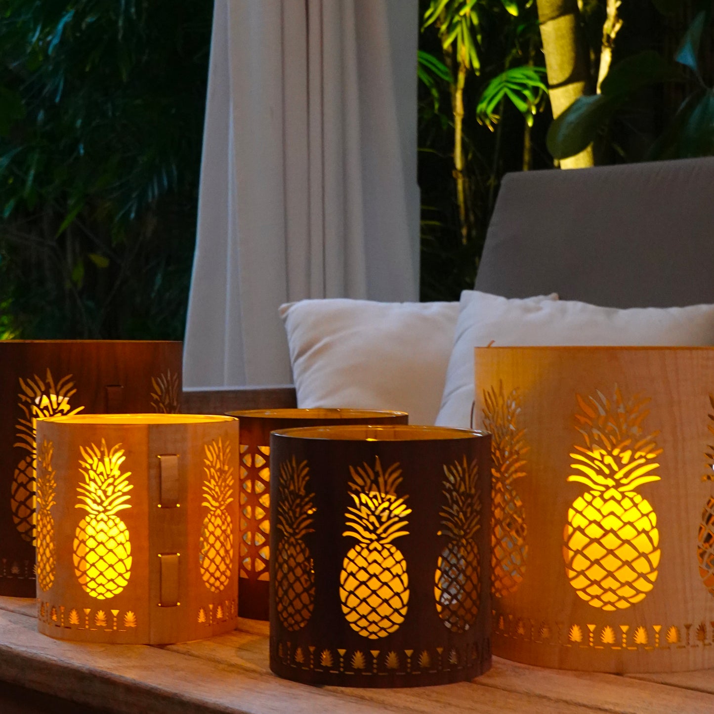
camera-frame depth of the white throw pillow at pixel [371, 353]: 252.0 centimeters.
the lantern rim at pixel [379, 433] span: 16.5 centimeters.
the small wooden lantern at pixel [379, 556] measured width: 14.7 centimeters.
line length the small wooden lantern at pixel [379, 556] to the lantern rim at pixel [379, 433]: 14.8 centimeters.
